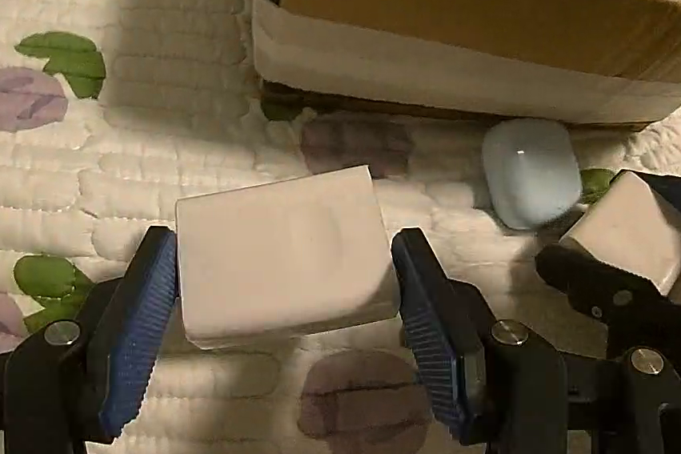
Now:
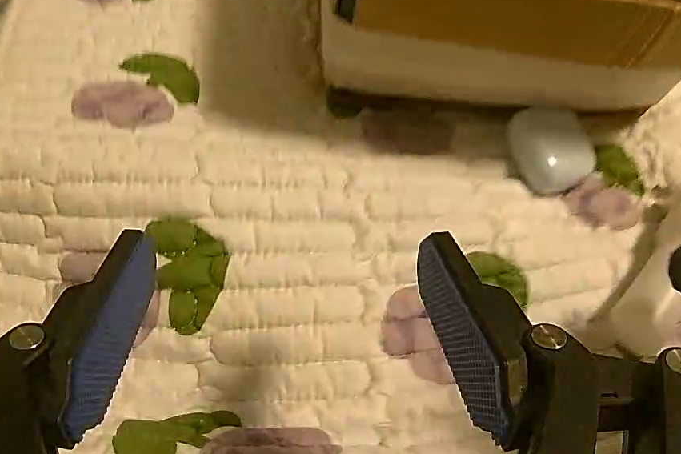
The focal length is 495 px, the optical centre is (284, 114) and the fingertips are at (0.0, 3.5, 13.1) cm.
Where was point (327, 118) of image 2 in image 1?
[258, 121]
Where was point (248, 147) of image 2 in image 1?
[148, 164]
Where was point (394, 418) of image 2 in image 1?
out of view
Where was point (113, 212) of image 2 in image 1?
out of view
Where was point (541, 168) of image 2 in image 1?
[517, 196]
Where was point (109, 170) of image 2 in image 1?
out of view
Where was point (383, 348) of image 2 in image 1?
[297, 428]
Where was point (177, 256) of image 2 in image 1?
[51, 302]
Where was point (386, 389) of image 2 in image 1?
out of view
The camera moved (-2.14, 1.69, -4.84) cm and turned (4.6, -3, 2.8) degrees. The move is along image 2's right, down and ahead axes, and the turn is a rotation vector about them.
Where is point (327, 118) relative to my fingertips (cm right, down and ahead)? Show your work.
Same point in image 1: (258, 121)
Lens distortion: small
Corrected for the turn = (258, 121) rotated by (-4.6, 3, -2.8) degrees = (285, 161)
Parallax in y = 161 - 118 = 43 px
Pixels from centre = 161 - 114 = 47 px
Depth = (focal length * move down - pixels from centre * move ahead) / parallax = (495 * 1.69 - 47 * (-4.84)) / 43 = (836.55 - (-227.48)) / 43 = 1064.03 / 43 = 24.7 cm
Right of the camera = (x - centre x) * depth / focal length = (327 - 284) * 24.7 / 495 = 2.1 cm
Down from the camera = (y - centre y) * depth / focal length = (118 - 114) * 24.7 / 495 = 0.2 cm
Offset = (right, down, depth) - fingertips = (2.1, 0.2, 24.7) - (0.0, 3.5, 13.1) = (2.1, -3.3, 11.6) cm
Would the fingertips close on that exact spot? no
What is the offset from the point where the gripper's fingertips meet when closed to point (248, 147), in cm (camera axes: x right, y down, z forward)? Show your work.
Same point in image 1: (148, 164)
Lens distortion: small
Corrected for the turn = (148, 164) rotated by (-4.6, 3, -2.8) degrees = (178, 210)
Parallax in x = 178 - 248 = -70 px
Pixels from centre = 178 - 284 = -106 px
Depth = (focal length * move right - pixels from centre * move ahead) / parallax = (495 * (-2.14) - (-106) * (-4.84)) / (-70) = (-1059.3 - 513.04) / (-70) = -1572.34 / (-70) = 22.5 cm
Right of the camera = (x - centre x) * depth / focal length = (248 - 284) * 22.5 / 495 = -1.6 cm
Down from the camera = (y - centre y) * depth / focal length = (147 - 114) * 22.5 / 495 = 1.5 cm
Offset = (right, down, depth) - fingertips = (-1.6, 1.5, 22.5) - (0.0, 3.5, 13.1) = (-1.6, -2.0, 9.4) cm
Would the fingertips close on that exact spot? no
